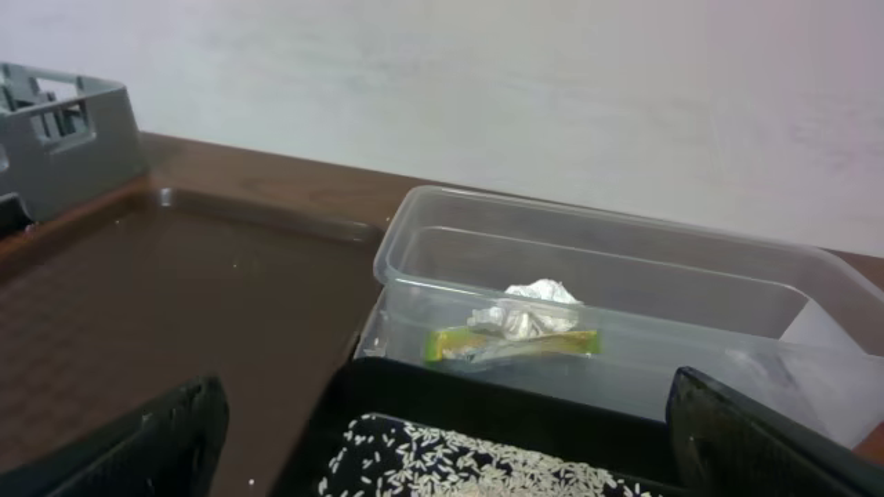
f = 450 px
how far forward must the claw go to be level with the wrapper at (510,347) -> Something like 171 mm.
Does the wrapper at (510,347) appear on the left or right relative to the tool tip? -> Pretty sure it's right.
In the photo, does the large brown serving tray at (166,304) appear to the left of the hand? -> Yep.
Distance from the jaw tips to the large brown serving tray at (166,304) along the approach axis? -> About 225 mm, forward only.
